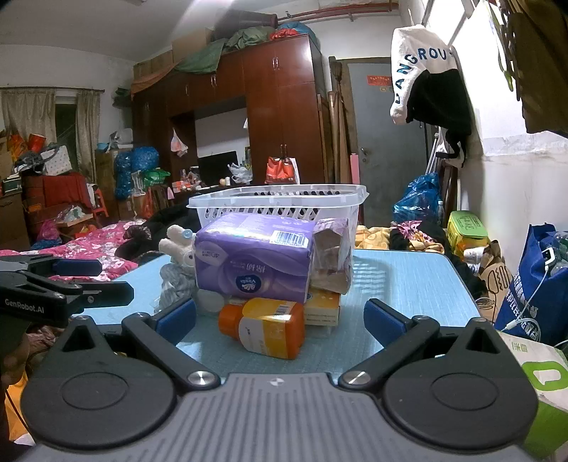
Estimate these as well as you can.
Along the camera's viewing axis, how much farther is the surface at x=225, y=50 than the surface at x=323, y=243? I need it in m. No need to be exact. Format: JSON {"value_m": 2.1}
Estimate, in the real 3D scene, the distance from the surface at x=323, y=243 to the surface at x=225, y=50. I need it in m. No need to be exact. Format: JSON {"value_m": 3.1}
quick check: the surface at x=72, y=201 or the surface at x=277, y=320 closer to cam? Format: JSON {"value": "surface at x=277, y=320"}
how far away is the surface at x=283, y=98 from the camera in this shot
I need it in m. No need to be exact. Format: JSON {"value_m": 2.4}
Along the viewing direction, how far away is the surface at x=251, y=19? I need it in m. No need to be exact. Format: JSON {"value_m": 2.3}
Between the surface at x=277, y=320 and the surface at x=326, y=137, how far is it? I need it in m. No need to be exact. Format: JSON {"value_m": 2.6}
Report the depth value at the surface at x=326, y=137. I need it in m. No need to be exact. Format: JSON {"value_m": 2.5}
What is the Euclidean distance between the surface at x=283, y=98 and the surface at x=72, y=201? I need it in m. No need to be exact. Format: JSON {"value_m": 2.6}
